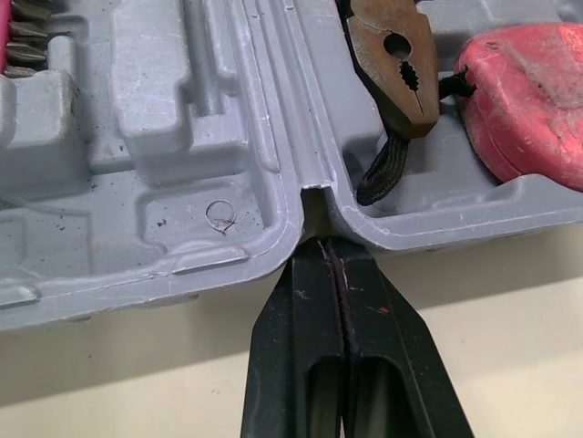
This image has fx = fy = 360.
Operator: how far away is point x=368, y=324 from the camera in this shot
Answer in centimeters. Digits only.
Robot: 6
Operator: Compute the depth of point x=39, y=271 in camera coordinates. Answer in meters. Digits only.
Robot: 0.09
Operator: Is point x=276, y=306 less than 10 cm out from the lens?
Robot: Yes
